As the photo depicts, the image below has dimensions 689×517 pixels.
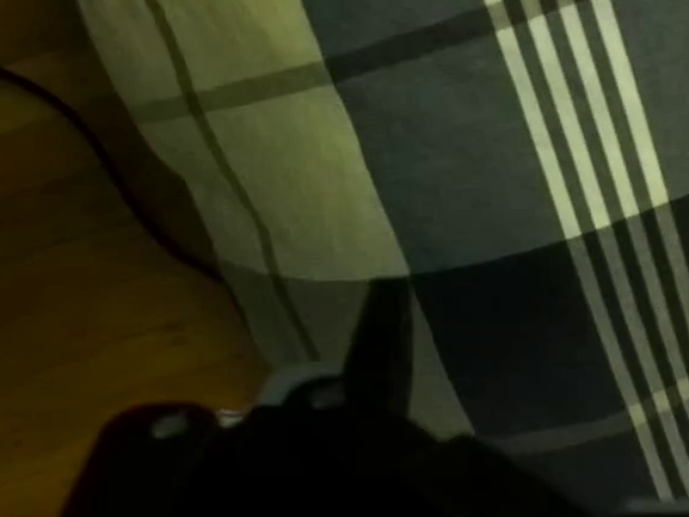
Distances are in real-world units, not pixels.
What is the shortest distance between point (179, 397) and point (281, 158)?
81.1 centimetres

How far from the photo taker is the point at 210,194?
0.39 meters

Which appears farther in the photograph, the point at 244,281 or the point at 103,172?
the point at 103,172

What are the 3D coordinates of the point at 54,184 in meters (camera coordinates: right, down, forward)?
(-0.310, -0.082, 1.007)

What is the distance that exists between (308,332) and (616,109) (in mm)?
166

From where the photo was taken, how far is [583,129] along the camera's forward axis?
0.925ft

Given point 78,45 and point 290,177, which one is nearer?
point 290,177

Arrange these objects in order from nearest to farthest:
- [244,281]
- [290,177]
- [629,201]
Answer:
[629,201] → [290,177] → [244,281]

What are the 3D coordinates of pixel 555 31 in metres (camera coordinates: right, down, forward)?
(0.067, -0.072, 0.270)

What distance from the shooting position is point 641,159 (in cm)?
28.3

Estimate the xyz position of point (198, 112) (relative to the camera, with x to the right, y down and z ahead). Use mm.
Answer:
(-57, -58, 359)

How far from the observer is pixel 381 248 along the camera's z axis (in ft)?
1.07

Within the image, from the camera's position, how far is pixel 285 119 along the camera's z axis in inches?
12.70

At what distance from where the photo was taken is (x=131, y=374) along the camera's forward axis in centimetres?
109.1

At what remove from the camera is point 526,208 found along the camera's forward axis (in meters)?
0.30

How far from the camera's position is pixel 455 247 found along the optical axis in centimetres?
31.0

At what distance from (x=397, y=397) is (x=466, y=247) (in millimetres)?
178

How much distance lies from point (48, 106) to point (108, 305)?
233mm

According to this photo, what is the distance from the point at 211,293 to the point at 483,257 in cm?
77.0

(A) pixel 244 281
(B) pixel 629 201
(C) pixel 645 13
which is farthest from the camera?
(A) pixel 244 281

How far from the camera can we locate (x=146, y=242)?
1.03m

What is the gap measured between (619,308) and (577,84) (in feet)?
0.27

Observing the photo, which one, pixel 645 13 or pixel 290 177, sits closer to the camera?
pixel 645 13
